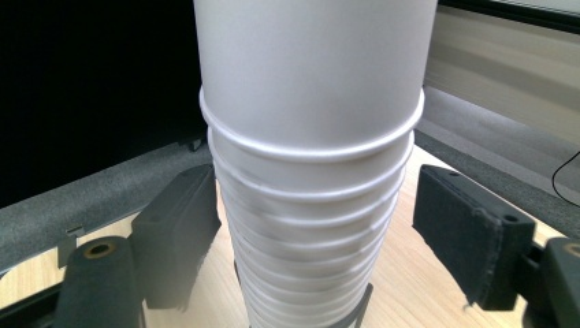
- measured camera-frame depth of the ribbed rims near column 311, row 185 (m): 0.096
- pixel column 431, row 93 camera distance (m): 1.867
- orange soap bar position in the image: not in this picture
